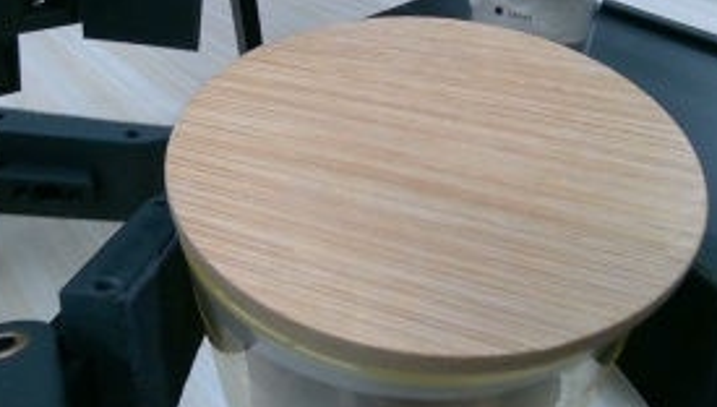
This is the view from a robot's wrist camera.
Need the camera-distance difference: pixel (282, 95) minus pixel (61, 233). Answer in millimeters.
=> -144
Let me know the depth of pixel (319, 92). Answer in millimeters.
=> 80
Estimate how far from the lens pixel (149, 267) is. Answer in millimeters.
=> 71
